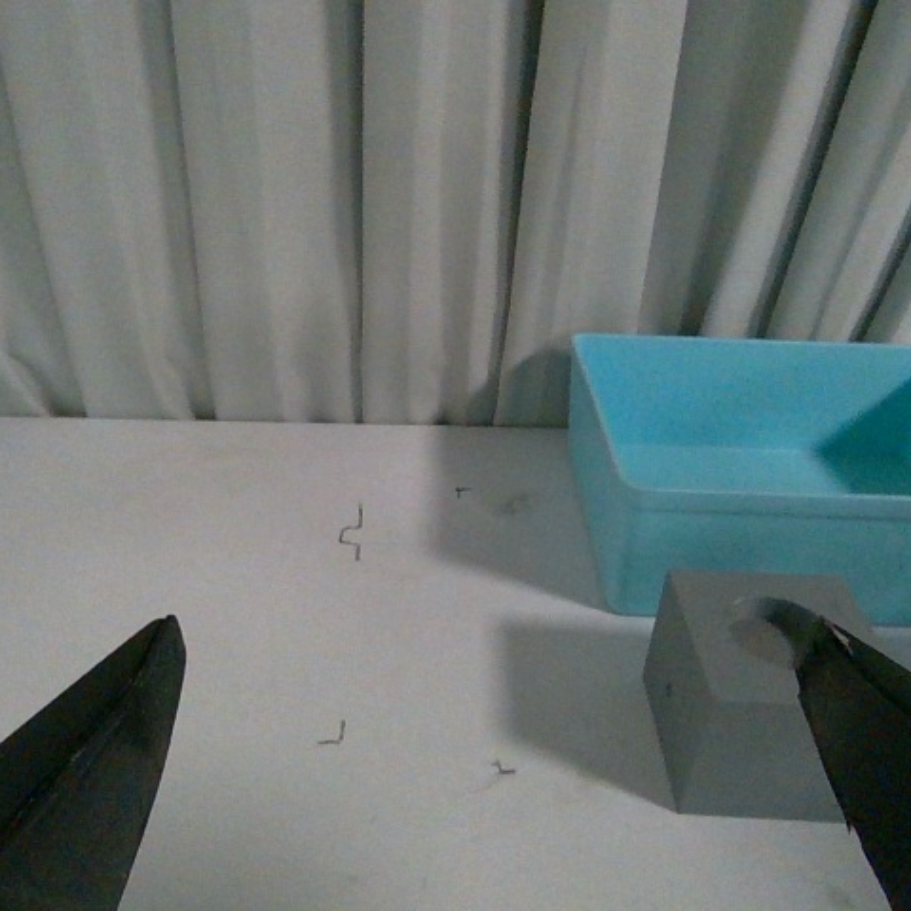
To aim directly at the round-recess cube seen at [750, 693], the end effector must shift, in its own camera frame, down.
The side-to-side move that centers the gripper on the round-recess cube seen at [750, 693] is 138 mm right.
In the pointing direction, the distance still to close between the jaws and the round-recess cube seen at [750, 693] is 153 mm.
